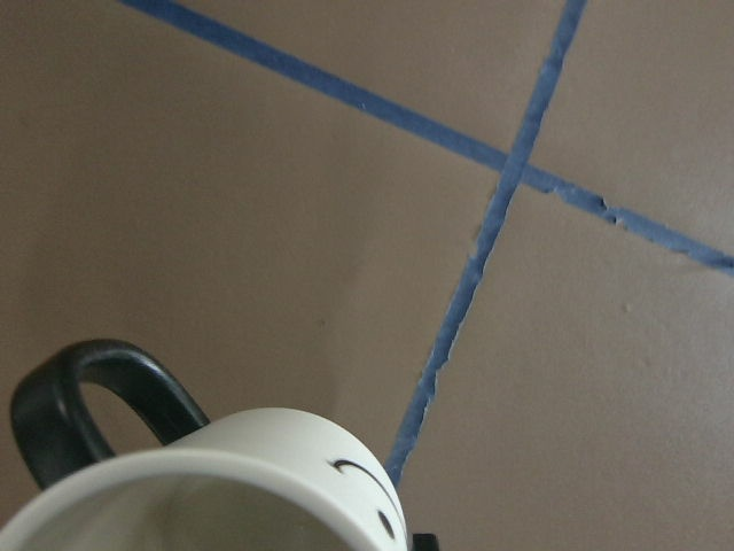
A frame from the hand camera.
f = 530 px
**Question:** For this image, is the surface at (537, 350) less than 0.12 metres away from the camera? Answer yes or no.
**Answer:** No.

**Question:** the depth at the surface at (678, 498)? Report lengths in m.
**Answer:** 0.27 metres.

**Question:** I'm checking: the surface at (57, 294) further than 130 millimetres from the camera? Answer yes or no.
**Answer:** Yes.

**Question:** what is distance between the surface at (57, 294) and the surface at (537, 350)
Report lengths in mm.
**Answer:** 223 millimetres.

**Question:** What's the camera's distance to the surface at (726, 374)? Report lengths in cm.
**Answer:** 27 centimetres.

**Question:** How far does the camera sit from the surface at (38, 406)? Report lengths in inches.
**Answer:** 5 inches.

